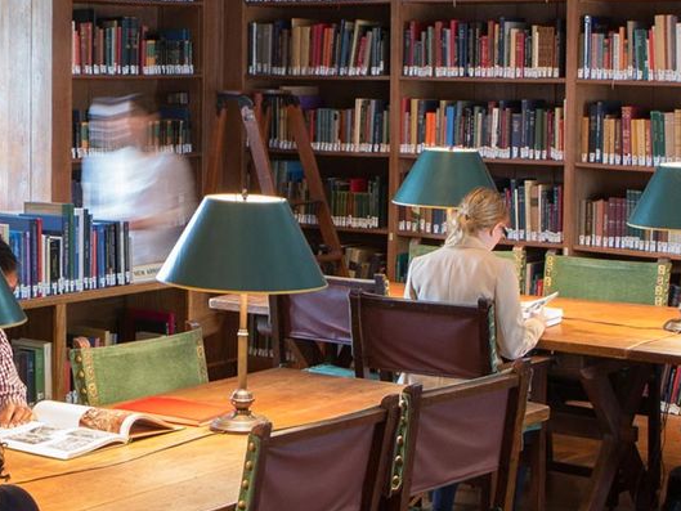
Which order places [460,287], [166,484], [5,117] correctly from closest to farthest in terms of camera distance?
[166,484] < [460,287] < [5,117]

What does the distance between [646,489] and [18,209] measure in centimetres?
358

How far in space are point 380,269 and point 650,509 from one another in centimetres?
286

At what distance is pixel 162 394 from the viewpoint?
5.05 metres

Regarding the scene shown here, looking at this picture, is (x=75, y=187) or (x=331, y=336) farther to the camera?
(x=75, y=187)

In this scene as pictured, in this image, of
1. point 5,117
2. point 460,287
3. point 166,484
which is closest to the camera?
point 166,484

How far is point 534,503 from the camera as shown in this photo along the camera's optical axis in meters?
6.29

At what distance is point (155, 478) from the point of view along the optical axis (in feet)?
13.0

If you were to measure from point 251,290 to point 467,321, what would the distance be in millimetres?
1573

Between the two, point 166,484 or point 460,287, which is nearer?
point 166,484

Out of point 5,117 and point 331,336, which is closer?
point 331,336

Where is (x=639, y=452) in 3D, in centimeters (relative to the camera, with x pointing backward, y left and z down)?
(-746, -120, 80)

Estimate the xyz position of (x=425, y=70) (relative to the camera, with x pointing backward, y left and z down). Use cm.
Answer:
(-891, -41, -91)

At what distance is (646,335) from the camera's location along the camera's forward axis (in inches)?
248

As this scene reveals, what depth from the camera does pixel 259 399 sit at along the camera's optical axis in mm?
4936

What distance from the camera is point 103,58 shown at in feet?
29.7

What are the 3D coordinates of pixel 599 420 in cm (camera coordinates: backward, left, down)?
(-648, -90, 58)

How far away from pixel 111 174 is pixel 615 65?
265cm

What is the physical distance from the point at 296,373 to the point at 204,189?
435 cm

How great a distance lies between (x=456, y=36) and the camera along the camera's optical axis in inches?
347

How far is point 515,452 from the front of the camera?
4.39 m

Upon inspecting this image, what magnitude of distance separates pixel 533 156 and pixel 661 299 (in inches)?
63.8

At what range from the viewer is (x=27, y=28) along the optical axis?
340 inches
